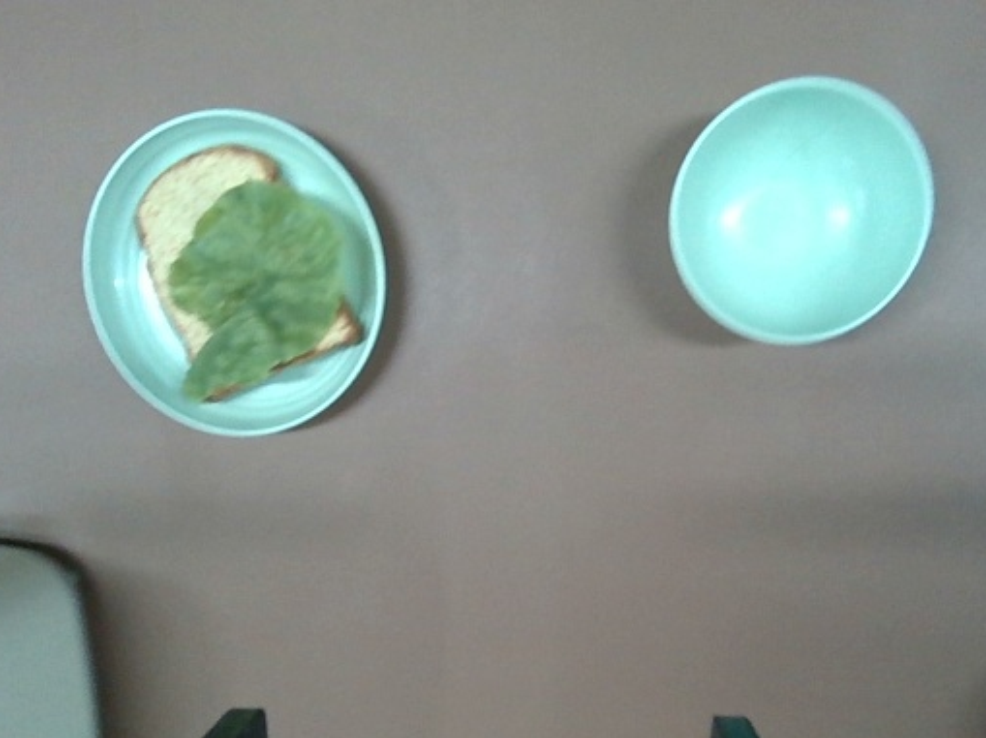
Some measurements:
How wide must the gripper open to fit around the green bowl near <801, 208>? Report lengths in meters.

0.140 meters.

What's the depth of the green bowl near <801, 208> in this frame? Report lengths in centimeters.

44.1 centimeters.

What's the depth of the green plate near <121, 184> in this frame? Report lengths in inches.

18.5 inches.

